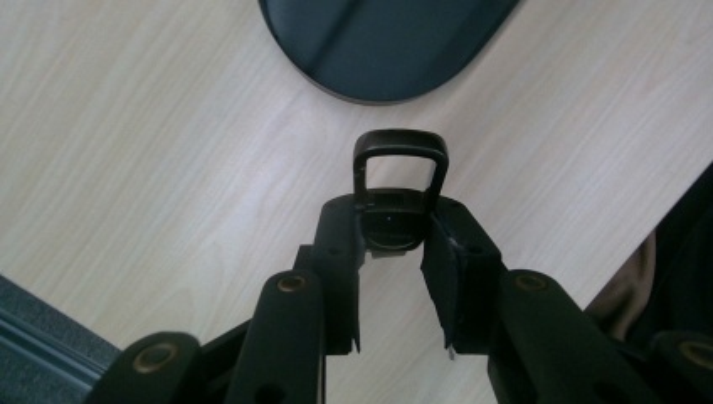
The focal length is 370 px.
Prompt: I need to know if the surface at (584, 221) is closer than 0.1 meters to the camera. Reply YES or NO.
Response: NO

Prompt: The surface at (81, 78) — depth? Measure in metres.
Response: 0.247

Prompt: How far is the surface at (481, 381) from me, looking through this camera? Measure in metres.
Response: 0.280

